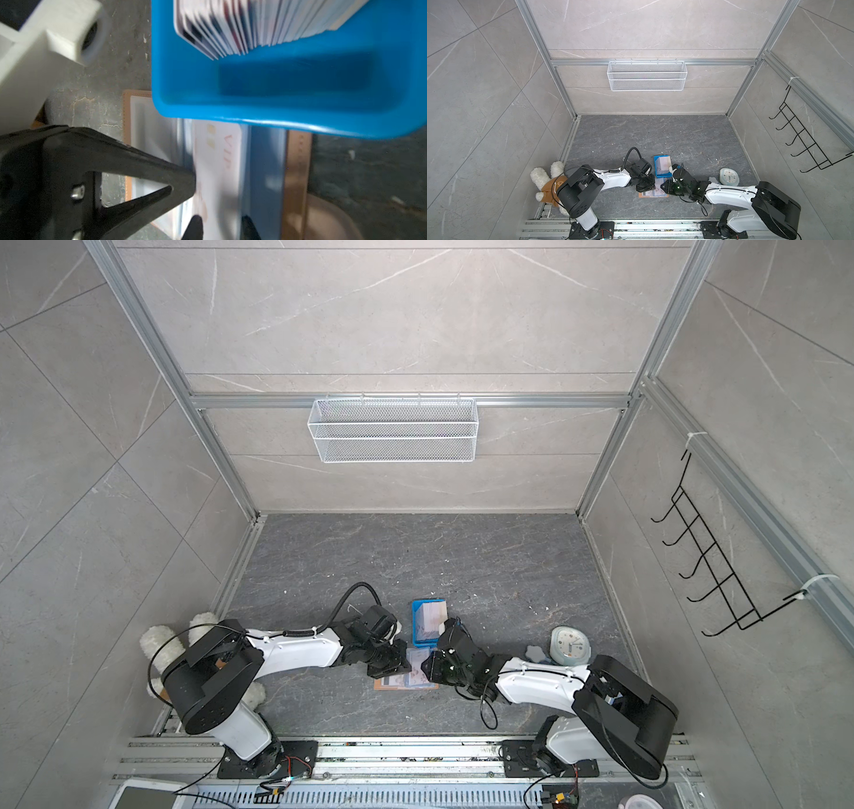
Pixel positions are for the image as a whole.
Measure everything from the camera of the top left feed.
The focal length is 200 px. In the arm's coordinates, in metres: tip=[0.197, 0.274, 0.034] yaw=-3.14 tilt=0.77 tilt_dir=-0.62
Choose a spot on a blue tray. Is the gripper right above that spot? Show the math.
Blue tray: at (301, 117)
Going straight down, the gripper lands at: (233, 218)
Gap right in the image ≈ 0.040 m
Gap up in the image ≈ 0.051 m
Image right, in the arm's axes = (cos(yaw), sin(yaw)) = (cos(-3.14), sin(-3.14)) = (-1.000, -0.002)
Image up, in the arm's axes = (-sin(yaw), cos(yaw)) = (0.002, -1.000)
Move = gap right · image right + gap up · image up = 0.040 · (-1.000, -0.002) + 0.051 · (0.002, -1.000) = (-0.040, -0.051) m
Goal = tip + move = (0.197, 0.274) + (-0.040, -0.051) = (0.157, 0.223) m
Distance to move = √((-0.040)² + (-0.051)²) = 0.065 m
Lined up (within 0.02 m)? 0.065 ≥ 0.02, so no
